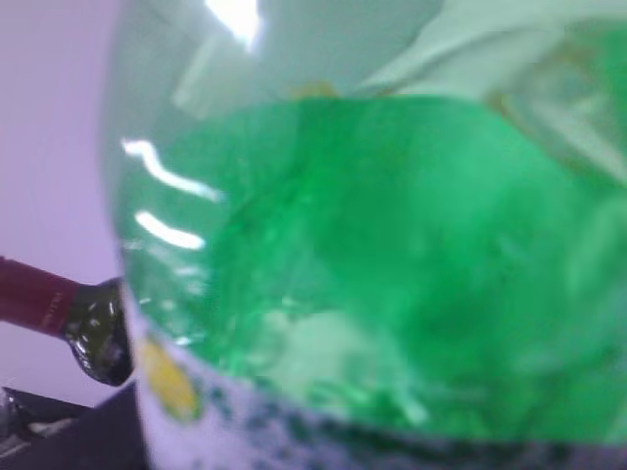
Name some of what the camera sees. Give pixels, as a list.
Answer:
- green bottle wall [392, 275]

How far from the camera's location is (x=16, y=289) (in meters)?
0.239

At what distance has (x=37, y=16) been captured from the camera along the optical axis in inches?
13.92

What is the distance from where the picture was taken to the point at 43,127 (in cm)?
38.8

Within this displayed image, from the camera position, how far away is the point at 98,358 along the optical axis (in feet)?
0.863

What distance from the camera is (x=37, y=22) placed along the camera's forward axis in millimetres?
355

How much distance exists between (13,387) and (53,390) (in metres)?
0.039

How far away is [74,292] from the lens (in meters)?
0.262

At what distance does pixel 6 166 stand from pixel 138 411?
1.301ft

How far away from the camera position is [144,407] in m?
0.076

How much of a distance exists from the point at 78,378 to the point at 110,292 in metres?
0.307

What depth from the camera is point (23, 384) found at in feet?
1.650

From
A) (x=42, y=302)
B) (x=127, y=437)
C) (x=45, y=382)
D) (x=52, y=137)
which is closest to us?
(x=127, y=437)

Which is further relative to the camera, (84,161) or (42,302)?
(84,161)

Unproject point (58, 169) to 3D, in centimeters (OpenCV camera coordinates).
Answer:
(-21.6, -4.3, 40.5)

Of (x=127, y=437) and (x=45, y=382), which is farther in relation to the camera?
(x=45, y=382)

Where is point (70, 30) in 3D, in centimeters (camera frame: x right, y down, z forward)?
(-18.4, -14.3, 36.3)

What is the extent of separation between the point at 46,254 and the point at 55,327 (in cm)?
21.2
